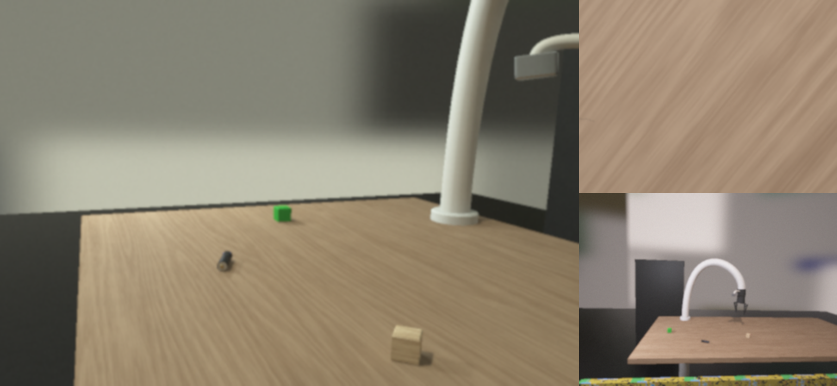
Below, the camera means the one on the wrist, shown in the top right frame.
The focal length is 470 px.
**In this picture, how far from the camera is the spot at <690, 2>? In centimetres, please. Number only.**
24.4

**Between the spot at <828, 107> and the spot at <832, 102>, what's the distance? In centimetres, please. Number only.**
0.4

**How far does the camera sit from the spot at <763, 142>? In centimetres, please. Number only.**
25.2

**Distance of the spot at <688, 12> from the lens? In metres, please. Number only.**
0.245

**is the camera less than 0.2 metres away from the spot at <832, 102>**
nope

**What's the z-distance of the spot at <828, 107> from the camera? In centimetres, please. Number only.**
24.7

